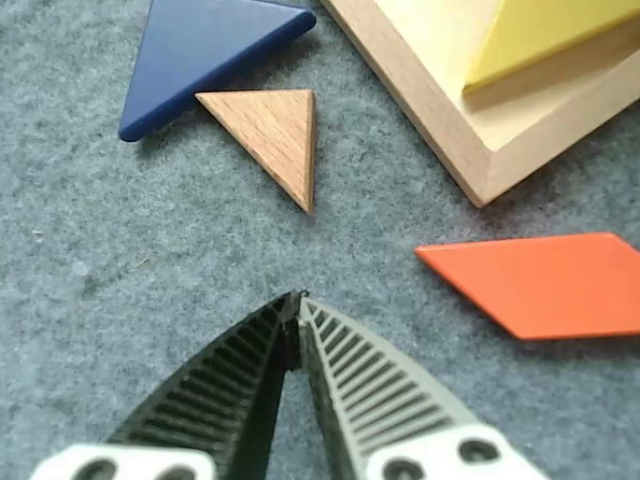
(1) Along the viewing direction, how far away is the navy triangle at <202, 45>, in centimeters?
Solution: ~13.7 centimeters
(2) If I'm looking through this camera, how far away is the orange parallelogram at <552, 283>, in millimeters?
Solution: ~119 millimeters
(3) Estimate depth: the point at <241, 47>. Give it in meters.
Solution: ~0.135 meters
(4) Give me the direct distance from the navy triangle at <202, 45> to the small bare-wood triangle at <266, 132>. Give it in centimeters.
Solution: ~3.1 centimeters
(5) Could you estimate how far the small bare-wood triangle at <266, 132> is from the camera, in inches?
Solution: ~5.2 inches
